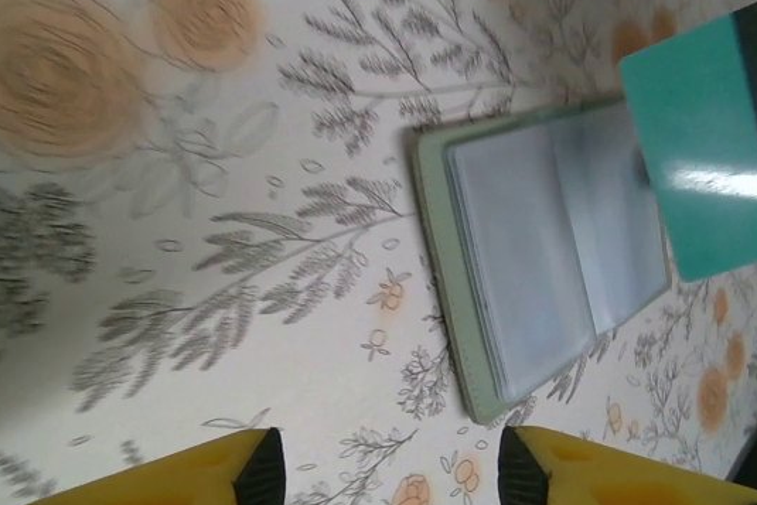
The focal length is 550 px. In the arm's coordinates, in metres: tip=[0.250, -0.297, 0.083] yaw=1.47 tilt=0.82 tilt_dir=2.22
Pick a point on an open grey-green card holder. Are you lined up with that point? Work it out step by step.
Open grey-green card holder: pixel (548, 265)
Where the gripper would land, going straight down: (234, 395)
Offset right in the image ≈ 0.122 m
Offset up in the image ≈ 0.036 m
Image right, in the arm's axes = (cos(yaw), sin(yaw)) = (cos(1.47), sin(1.47)) = (0.101, 0.995)
Image up, in the arm's axes = (-sin(yaw), cos(yaw)) = (-0.995, 0.101)
Move = offset right · image right + offset up · image up = 0.122 · (0.101, 0.995) + 0.036 · (-0.995, 0.101) = (-0.023, 0.125) m
Goal = tip + move = (0.250, -0.297) + (-0.023, 0.125) = (0.227, -0.172) m
Length of the move = √((-0.023)² + 0.125²) = 0.127 m
Lined up (within 0.02 m)? 0.127 ≥ 0.02, so no
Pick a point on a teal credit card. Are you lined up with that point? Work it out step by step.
Teal credit card: pixel (718, 150)
Where the gripper would land, going straight down: (234, 395)
Offset right in the image ≈ 0.135 m
Offset up in the image ≈ 0.071 m
Image right, in the arm's axes = (cos(yaw), sin(yaw)) = (cos(1.47), sin(1.47)) = (0.101, 0.995)
Image up, in the arm's axes = (-sin(yaw), cos(yaw)) = (-0.995, 0.101)
Move = offset right · image right + offset up · image up = 0.135 · (0.101, 0.995) + 0.071 · (-0.995, 0.101) = (-0.057, 0.141) m
Goal = tip + move = (0.250, -0.297) + (-0.057, 0.141) = (0.193, -0.156) m
Length of the move = √((-0.057)² + 0.141²) = 0.152 m
Lined up (within 0.02 m)? 0.152 ≥ 0.02, so no
